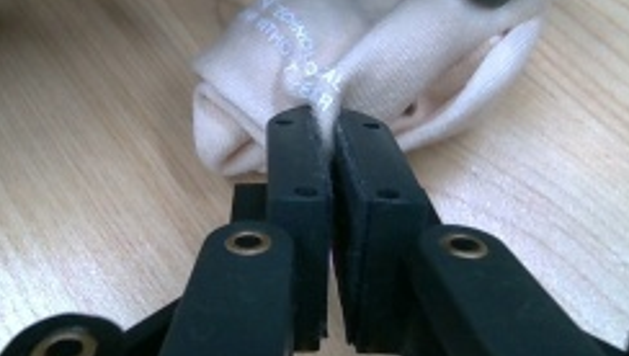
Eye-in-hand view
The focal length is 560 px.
[request] Give me the depth of the small cream folded sock near <377, 47>.
Options: 0.024m | 0.097m | 0.197m | 0.048m
[reply] 0.097m
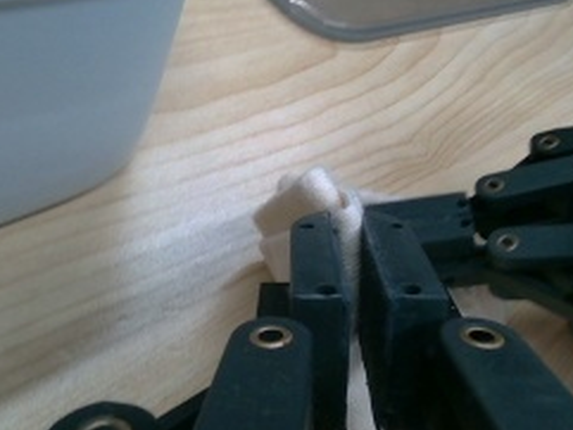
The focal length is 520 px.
[request] Give me the depth of the surface at <559, 274>.
Options: 0.393m | 0.126m | 0.071m | 0.222m
[reply] 0.126m
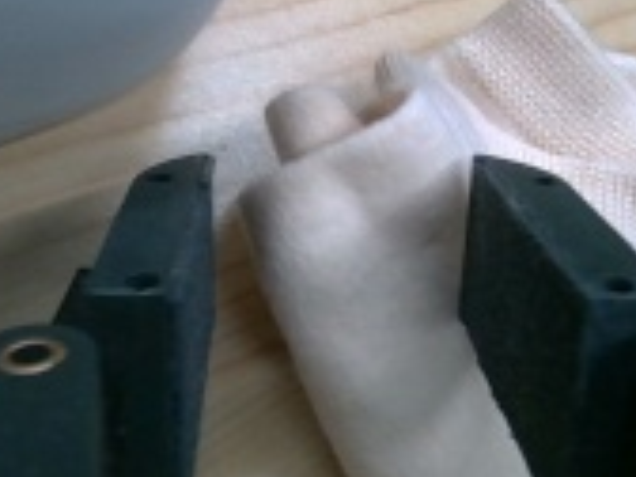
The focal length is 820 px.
[request] Give me the depth of the small cream knitted sock near <600, 126>.
Options: 0.137m | 0.088m
[reply] 0.137m
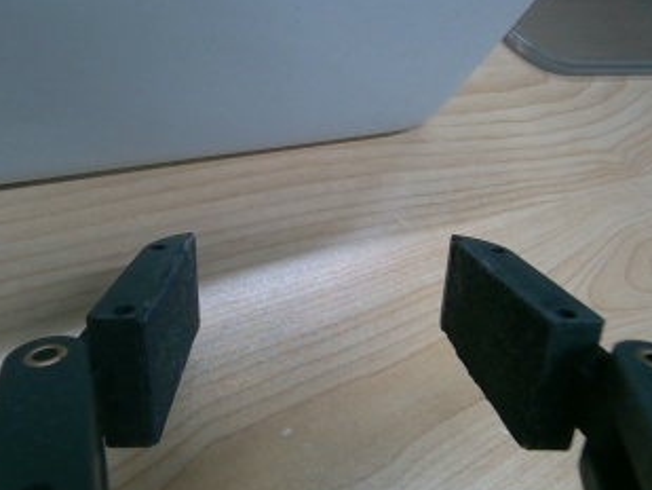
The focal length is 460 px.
[request] Give me the depth of the surface at <566, 370>.
Options: 0.072m | 0.052m
[reply] 0.072m
